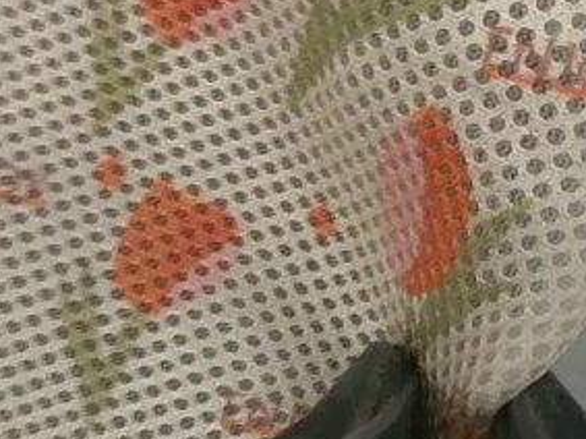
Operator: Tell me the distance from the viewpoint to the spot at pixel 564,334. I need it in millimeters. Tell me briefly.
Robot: Measured from the camera, the spot at pixel 564,334 is 121mm away.
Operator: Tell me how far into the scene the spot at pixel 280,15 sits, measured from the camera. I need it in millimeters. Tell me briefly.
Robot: Measured from the camera, the spot at pixel 280,15 is 143mm away.
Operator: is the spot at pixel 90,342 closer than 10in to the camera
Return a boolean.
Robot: True
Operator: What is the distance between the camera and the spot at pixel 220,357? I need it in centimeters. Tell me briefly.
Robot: The spot at pixel 220,357 lies at roughly 14.8cm from the camera.
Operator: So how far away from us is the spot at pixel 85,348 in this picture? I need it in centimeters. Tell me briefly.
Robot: The camera is separated from the spot at pixel 85,348 by 15.4cm.
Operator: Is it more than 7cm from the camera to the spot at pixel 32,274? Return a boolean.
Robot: True
